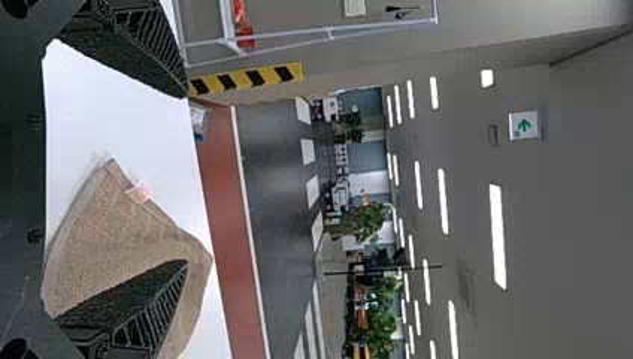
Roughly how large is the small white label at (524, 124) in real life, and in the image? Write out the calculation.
Physical size ≈ 22.8 cm
Edges: (509, 126), (537, 124)
Apparent size = sqrt((537 - 509)^2 + (126 - 124)^2) = 28 px
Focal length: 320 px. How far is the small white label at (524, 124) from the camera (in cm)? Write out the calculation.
Depth = focal length * physical size / apparent size = 320 * 22.8 / 28 = 260.6 cm
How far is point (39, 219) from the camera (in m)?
0.098
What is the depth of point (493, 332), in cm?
445.4
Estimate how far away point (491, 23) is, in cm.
183.6
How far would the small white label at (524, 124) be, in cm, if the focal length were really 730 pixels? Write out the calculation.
Depth = focal length * physical size / apparent size = 730 * 22.8 / 28 = 594.4 cm
